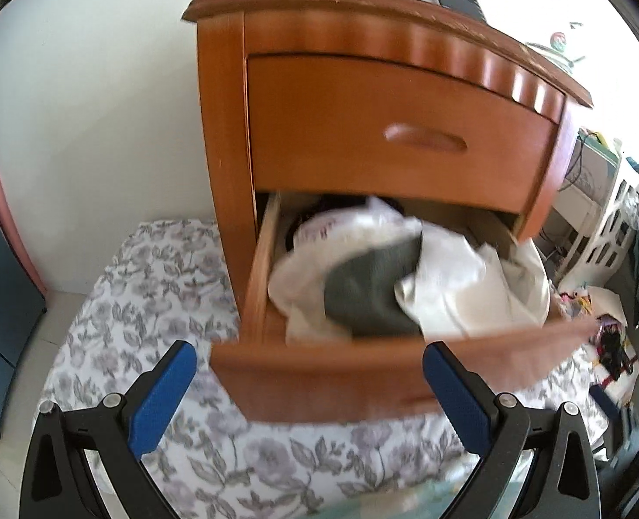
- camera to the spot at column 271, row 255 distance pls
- ~30.9 centimeters.
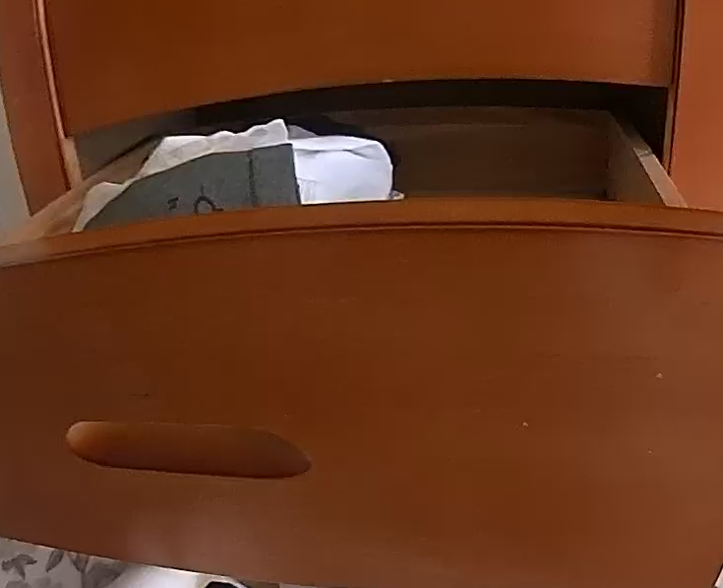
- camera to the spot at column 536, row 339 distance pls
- ~15.2 centimeters.
